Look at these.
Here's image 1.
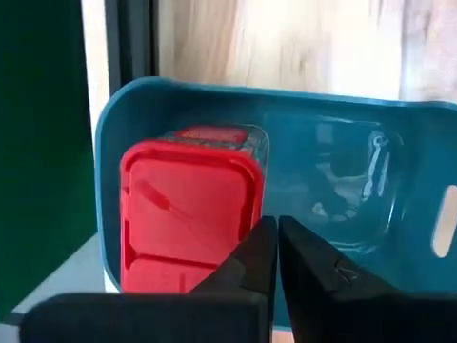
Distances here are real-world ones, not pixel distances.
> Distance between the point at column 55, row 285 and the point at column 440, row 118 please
1500 mm
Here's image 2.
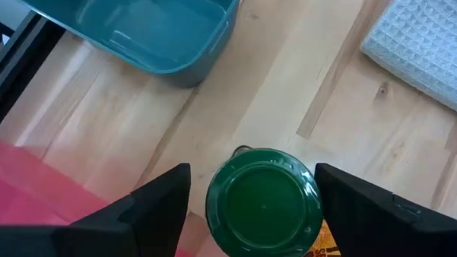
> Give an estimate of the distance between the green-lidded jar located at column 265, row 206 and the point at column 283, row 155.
20 mm
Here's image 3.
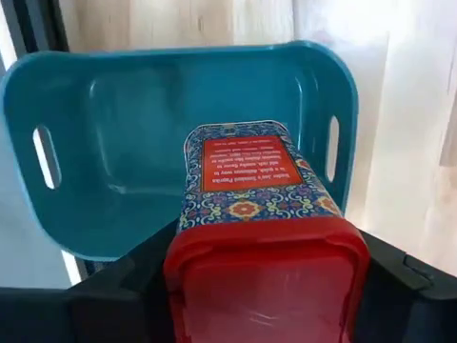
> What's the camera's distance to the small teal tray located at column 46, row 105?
153 mm
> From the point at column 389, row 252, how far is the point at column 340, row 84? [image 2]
169 mm
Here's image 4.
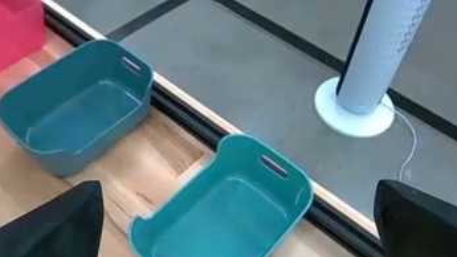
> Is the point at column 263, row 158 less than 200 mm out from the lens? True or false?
false
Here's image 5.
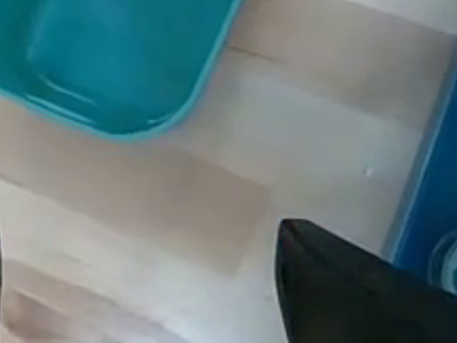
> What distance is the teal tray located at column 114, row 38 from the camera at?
311 mm
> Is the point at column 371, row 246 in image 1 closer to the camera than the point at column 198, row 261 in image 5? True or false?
true
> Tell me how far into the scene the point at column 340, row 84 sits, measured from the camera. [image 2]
208 mm
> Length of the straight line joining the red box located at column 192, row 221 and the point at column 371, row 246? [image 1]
123 mm
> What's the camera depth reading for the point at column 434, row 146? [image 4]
1592 mm
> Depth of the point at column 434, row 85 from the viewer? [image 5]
305 mm
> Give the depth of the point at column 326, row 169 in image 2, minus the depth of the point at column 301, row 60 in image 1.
-66 mm
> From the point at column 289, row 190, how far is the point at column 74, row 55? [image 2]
230 mm
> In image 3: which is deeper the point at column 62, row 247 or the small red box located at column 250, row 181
the point at column 62, row 247
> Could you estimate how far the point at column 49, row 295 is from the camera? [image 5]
306 mm
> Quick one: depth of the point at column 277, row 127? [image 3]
127 mm
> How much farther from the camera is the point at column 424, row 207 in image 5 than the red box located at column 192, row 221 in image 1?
199 mm
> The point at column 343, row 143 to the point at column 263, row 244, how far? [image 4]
1229 mm
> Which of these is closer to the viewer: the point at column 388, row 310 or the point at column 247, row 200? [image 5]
the point at column 388, row 310
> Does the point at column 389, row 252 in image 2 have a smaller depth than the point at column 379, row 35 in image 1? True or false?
true
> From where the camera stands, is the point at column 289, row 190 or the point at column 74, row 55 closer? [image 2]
the point at column 289, row 190
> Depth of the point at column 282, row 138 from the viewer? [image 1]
171 mm
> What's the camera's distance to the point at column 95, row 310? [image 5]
304 mm
